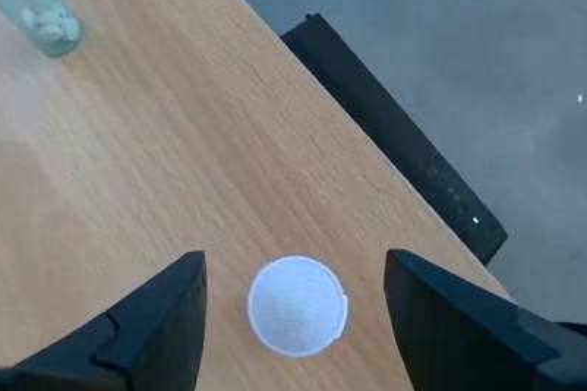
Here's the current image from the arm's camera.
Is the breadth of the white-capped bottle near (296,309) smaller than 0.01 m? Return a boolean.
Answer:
false
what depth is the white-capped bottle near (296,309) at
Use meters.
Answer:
The camera is 0.126 m from the white-capped bottle near (296,309).
